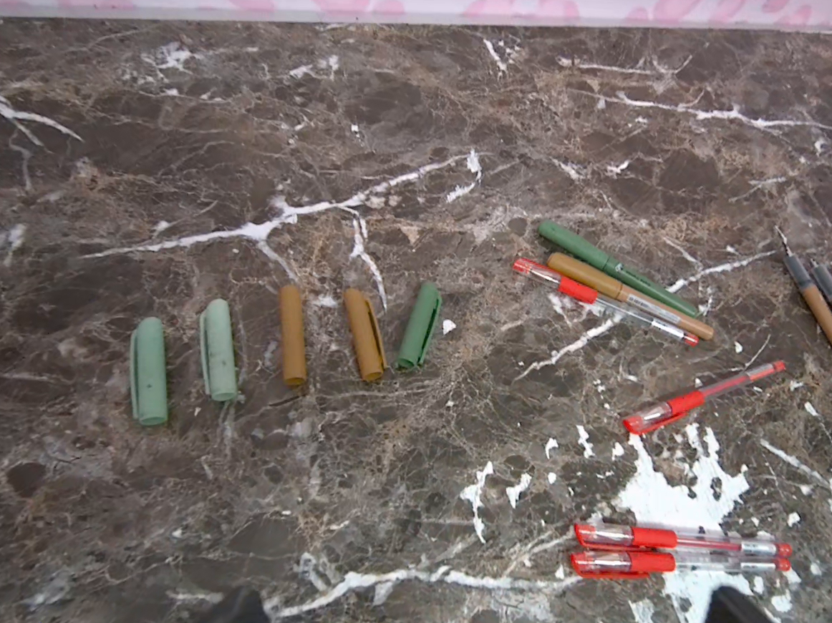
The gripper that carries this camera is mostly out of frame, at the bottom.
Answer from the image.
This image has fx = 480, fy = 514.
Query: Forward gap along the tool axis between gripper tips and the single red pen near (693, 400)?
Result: Approx. 22.3 cm.
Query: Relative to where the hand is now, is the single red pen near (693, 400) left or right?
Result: Right.
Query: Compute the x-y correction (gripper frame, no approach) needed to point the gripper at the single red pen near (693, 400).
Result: 14.9 cm right; 10.3 cm down.
